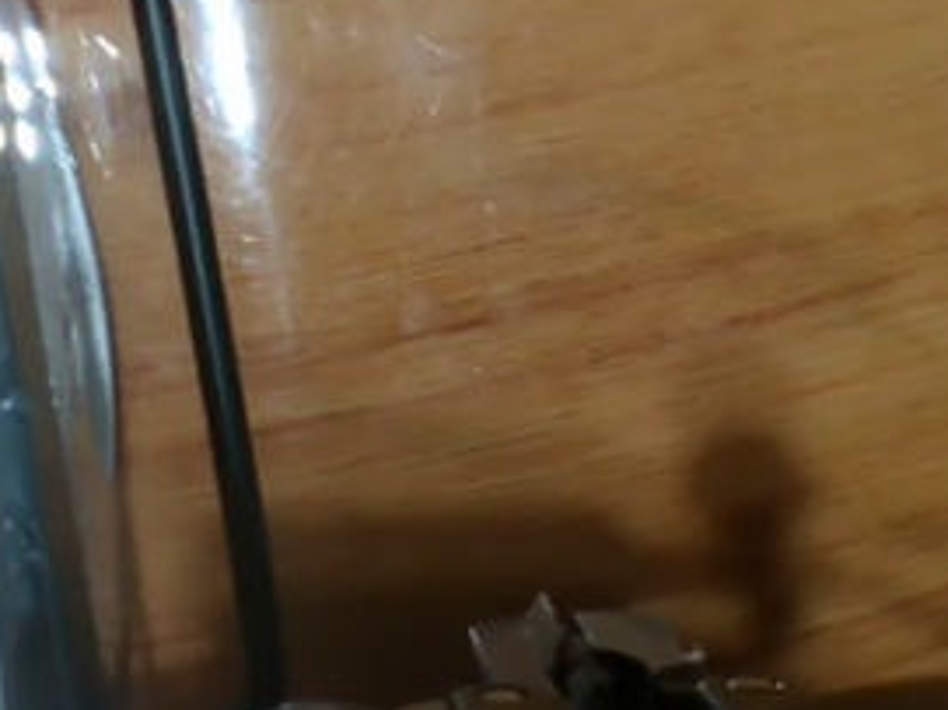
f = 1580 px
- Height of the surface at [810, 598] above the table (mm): 0
